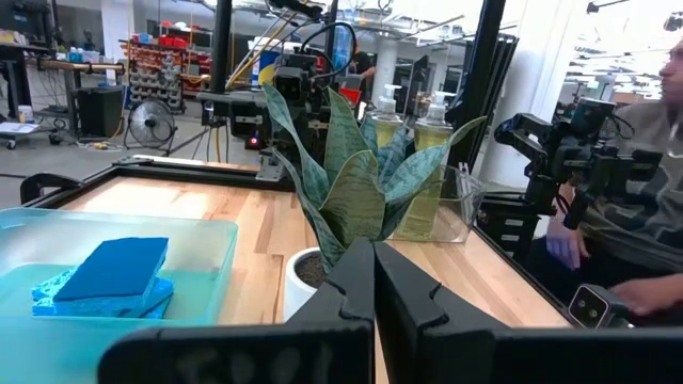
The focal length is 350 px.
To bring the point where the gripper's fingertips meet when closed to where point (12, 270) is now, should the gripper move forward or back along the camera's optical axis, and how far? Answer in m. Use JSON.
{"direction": "forward", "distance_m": 0.219}

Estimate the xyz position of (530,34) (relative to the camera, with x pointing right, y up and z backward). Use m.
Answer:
(1.714, 1.475, -3.144)

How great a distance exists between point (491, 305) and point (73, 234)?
45.9 cm

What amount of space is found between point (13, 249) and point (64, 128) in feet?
11.428

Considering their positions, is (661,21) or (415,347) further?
(661,21)

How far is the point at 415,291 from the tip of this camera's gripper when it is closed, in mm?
39

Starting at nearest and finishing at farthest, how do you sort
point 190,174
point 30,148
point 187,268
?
point 187,268 < point 190,174 < point 30,148

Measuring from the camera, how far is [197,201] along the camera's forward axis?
0.508 metres

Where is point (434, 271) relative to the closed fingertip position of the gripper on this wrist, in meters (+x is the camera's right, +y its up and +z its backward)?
(0.104, -0.077, -0.324)

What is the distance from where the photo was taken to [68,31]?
3467mm

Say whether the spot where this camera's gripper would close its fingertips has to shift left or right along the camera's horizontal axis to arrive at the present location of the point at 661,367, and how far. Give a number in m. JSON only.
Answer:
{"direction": "right", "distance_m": 0.023}

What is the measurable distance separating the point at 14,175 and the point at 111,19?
2.127 metres

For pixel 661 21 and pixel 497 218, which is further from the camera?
pixel 661 21

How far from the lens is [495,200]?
0.718 meters

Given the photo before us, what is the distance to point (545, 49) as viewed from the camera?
3082 millimetres

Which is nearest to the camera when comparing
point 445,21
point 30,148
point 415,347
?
point 415,347

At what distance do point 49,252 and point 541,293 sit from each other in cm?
55.6

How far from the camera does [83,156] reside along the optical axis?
2591 millimetres

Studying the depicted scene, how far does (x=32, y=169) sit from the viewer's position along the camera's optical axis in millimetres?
2299

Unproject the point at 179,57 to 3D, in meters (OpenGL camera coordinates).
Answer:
(-1.637, 1.374, -3.411)

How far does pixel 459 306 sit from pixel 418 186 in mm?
180

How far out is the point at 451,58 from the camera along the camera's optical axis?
3.742 m

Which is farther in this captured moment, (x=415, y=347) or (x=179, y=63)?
(x=179, y=63)

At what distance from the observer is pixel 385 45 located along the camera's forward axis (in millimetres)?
3863

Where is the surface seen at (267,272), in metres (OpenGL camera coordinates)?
(-0.082, -0.083, -0.368)

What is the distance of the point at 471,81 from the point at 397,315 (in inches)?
28.97

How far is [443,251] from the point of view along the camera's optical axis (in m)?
0.484
